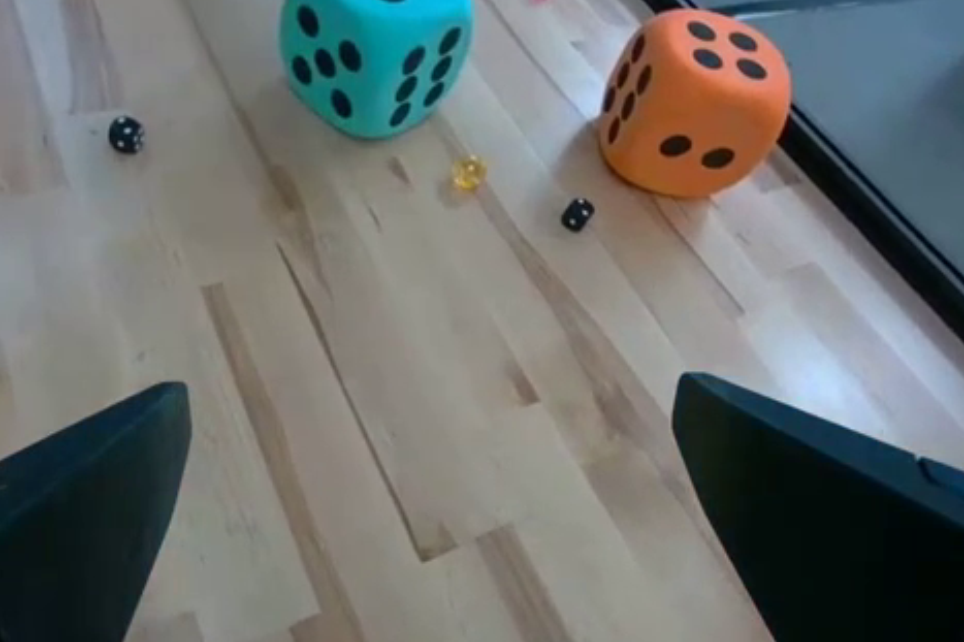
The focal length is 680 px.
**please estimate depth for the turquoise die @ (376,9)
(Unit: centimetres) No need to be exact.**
Approximately 32 cm

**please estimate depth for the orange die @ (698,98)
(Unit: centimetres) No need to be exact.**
Approximately 36 cm

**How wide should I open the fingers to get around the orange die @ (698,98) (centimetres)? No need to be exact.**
Approximately 10 cm

